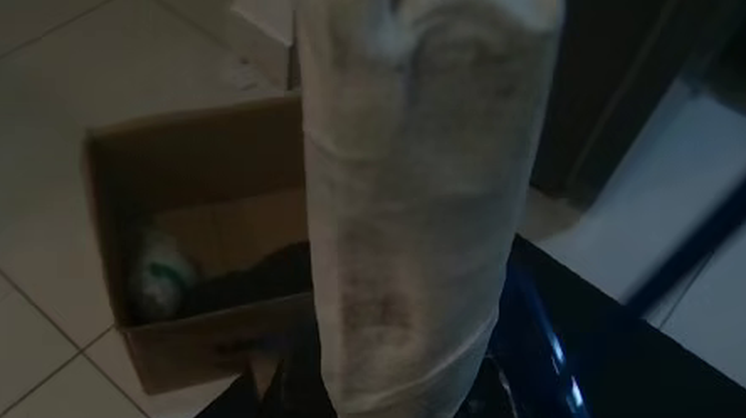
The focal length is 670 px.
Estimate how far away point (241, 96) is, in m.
1.04
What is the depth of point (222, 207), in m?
0.91
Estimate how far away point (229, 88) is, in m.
1.05
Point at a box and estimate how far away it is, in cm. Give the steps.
Pixel: (220, 170)
Opposite edges: (188, 113), (225, 374)
Span in the image = √((225 − 188)² + (374 − 113)²) = 264 px
Physical span ≈ 31.2 cm
Distance from the camera = focal length × physical span / span in the image = 670 × 31.2 / 264 = 79.2 cm
